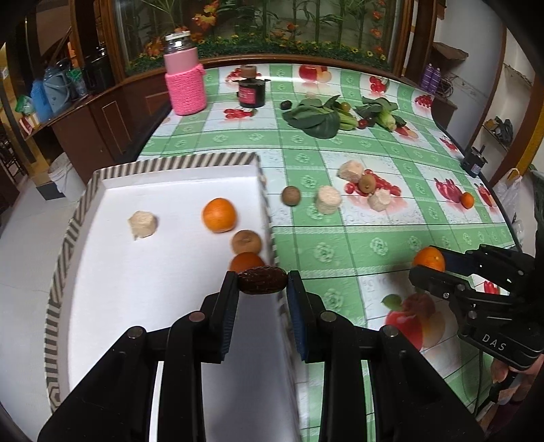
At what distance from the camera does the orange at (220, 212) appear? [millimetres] 191 millimetres.
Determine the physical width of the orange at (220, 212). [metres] 0.032 metres.
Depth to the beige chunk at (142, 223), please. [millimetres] 192 millimetres.
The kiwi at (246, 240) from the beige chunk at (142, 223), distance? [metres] 0.112 metres.
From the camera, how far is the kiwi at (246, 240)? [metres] 0.179 metres.
